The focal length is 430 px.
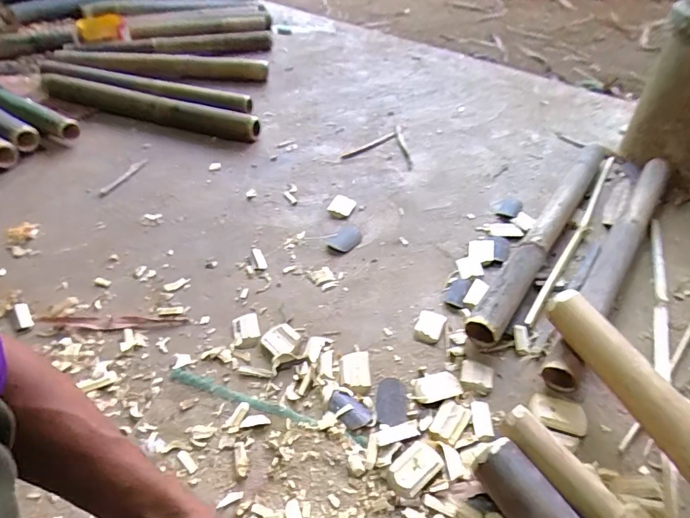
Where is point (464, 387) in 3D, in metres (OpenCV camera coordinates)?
(0.162, 0.174, 0.586)

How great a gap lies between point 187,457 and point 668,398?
1.799ft

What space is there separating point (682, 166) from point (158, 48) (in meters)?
1.40

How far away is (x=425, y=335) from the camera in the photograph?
64.8 cm

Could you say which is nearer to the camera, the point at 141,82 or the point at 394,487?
the point at 394,487

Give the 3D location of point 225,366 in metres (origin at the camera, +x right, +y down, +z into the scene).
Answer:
(-0.172, 0.155, 0.622)

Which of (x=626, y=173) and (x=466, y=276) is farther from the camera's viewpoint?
(x=626, y=173)

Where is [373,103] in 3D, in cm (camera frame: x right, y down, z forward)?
(7.8, -42.7, 118.9)

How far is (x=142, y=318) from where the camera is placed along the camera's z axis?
0.68 meters

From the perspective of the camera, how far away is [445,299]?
2.291ft

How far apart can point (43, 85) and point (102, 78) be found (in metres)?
0.19

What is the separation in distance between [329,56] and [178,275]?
0.94 meters

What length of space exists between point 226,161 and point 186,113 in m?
0.17

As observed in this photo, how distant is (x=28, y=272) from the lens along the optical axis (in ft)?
2.47

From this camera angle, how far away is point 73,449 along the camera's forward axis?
0.35m

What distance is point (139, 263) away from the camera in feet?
2.51

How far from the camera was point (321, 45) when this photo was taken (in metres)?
1.39

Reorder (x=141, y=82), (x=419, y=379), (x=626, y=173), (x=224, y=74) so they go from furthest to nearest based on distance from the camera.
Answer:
(x=224, y=74), (x=141, y=82), (x=626, y=173), (x=419, y=379)

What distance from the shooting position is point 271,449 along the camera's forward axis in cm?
52.7

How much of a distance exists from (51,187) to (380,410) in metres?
0.84

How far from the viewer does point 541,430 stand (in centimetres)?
48.7

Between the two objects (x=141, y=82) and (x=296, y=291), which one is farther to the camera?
(x=141, y=82)

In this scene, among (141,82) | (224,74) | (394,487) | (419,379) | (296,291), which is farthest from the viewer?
(224,74)
